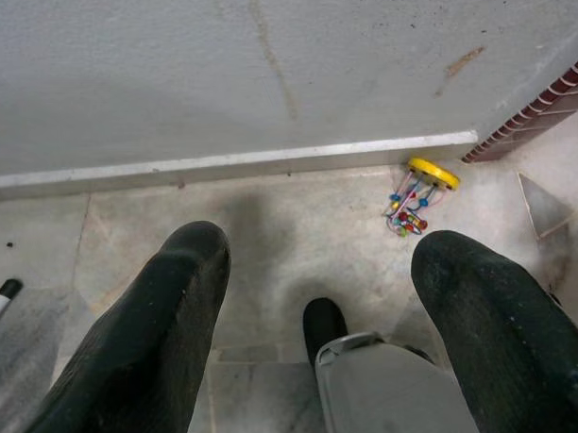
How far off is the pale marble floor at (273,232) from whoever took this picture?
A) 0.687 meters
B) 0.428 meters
A) 0.687 meters
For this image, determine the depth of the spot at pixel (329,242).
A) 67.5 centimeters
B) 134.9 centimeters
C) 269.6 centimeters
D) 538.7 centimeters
A) 67.5 centimeters
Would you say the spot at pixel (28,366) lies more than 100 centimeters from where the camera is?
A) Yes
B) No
B) No
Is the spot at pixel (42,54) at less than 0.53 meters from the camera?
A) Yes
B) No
A) Yes
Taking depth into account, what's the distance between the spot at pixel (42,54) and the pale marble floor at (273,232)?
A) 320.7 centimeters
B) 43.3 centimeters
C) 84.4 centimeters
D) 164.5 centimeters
B) 43.3 centimeters
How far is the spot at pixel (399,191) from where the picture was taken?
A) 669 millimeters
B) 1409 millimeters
A) 669 millimeters
